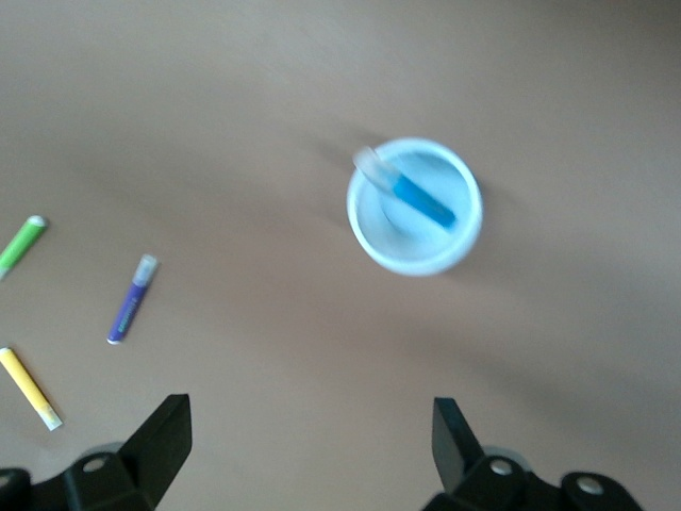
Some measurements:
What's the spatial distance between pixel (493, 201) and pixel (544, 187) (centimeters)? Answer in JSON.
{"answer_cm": 4}
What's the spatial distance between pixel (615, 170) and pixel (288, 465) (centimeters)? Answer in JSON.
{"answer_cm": 46}
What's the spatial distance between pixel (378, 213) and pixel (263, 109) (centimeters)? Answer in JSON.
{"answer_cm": 15}
